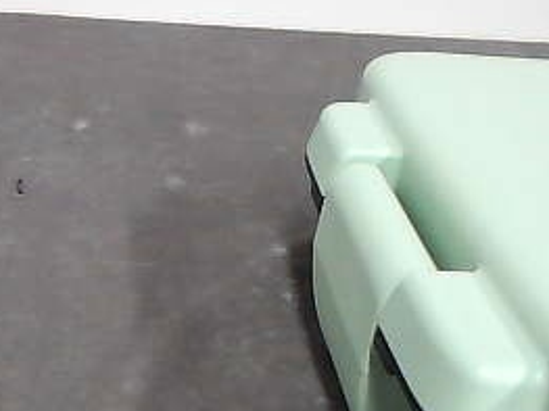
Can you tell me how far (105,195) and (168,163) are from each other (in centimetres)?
5.1

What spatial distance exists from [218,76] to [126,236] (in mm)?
225

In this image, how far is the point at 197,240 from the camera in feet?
1.40

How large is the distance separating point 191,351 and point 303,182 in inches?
6.47

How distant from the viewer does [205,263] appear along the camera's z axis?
408mm

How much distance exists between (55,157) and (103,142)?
32 mm

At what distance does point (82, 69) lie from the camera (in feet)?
1.99

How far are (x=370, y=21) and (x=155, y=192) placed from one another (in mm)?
335

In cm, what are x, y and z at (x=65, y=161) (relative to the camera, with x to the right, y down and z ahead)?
(-10.7, -2.3, 48.6)

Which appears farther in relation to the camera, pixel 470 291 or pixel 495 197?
pixel 495 197

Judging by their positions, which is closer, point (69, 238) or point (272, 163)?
point (69, 238)

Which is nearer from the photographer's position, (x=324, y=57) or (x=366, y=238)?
(x=366, y=238)

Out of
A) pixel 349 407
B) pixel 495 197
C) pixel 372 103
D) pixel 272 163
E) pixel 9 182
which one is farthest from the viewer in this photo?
pixel 272 163

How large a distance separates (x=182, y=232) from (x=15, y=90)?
19.3cm

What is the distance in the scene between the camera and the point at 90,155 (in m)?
0.49

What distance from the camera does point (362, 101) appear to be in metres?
0.38

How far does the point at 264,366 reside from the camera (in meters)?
0.35

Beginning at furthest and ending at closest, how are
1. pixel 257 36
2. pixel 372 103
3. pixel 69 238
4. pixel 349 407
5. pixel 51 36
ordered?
pixel 257 36, pixel 51 36, pixel 69 238, pixel 372 103, pixel 349 407

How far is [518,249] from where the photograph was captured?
264mm

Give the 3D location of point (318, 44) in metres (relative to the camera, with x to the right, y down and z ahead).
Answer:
(0.031, -0.114, 0.704)

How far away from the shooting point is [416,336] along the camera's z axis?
0.809 feet

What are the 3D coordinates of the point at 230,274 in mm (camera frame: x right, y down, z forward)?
(-19, 29, 403)

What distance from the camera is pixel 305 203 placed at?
1.545ft
